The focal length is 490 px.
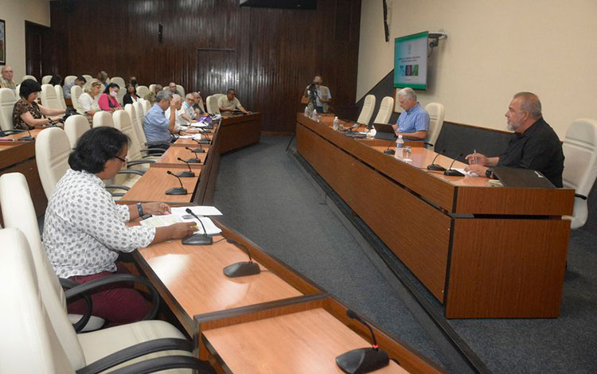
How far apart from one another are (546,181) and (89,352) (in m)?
2.38

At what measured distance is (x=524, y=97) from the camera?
3.28 meters

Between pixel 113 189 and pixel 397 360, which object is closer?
pixel 397 360

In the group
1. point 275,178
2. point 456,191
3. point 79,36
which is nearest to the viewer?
point 456,191

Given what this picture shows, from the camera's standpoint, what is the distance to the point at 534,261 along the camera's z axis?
2.67 m

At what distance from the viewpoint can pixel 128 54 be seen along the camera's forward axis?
12844 millimetres

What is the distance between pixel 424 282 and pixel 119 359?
2051 mm

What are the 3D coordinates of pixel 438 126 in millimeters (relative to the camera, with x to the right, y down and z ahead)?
(1669, -718, 5855)

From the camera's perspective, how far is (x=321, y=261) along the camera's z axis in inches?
152

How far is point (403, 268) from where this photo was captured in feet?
11.2

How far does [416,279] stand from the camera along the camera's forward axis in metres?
3.22

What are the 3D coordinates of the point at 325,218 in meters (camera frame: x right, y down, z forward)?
(0.29, 0.33, 5.12)

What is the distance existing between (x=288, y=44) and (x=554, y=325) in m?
10.8

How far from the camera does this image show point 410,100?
18.7 ft

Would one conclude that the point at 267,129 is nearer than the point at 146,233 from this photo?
No

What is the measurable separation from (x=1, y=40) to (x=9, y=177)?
35.6 ft

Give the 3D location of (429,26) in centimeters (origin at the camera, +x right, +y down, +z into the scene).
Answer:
(214, -263, 802)

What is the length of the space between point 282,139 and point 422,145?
7.57 metres

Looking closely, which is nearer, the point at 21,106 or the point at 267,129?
the point at 21,106

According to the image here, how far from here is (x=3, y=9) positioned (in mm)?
10641

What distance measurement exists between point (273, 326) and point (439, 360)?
1407mm

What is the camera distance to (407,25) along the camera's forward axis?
29.3 ft

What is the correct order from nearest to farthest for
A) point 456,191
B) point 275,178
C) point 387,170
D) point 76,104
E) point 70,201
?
point 70,201 < point 456,191 < point 387,170 < point 275,178 < point 76,104
